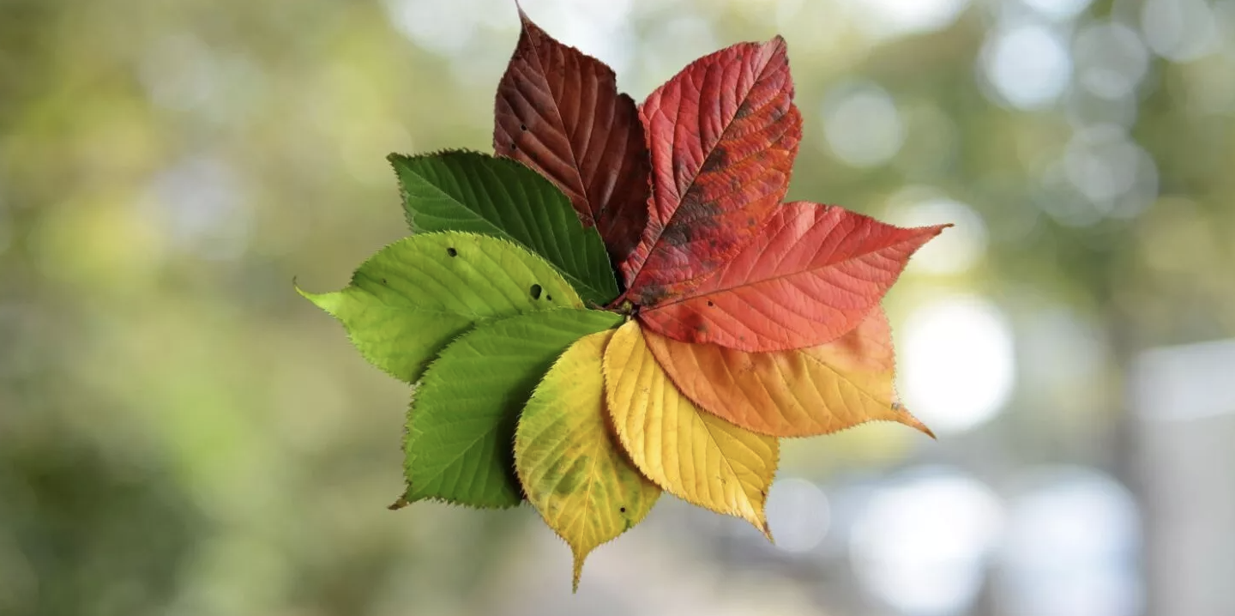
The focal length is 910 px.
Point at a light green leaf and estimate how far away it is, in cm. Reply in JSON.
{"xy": [438, 297], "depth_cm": 28.0}
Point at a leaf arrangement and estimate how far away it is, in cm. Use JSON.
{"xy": [623, 298], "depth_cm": 28.7}
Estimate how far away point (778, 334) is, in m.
0.285
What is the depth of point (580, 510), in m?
0.283
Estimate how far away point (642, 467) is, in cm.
28.0
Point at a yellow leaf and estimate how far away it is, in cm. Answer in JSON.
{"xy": [792, 382], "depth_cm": 29.3}
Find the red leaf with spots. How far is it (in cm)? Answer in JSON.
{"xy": [794, 283], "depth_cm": 28.9}
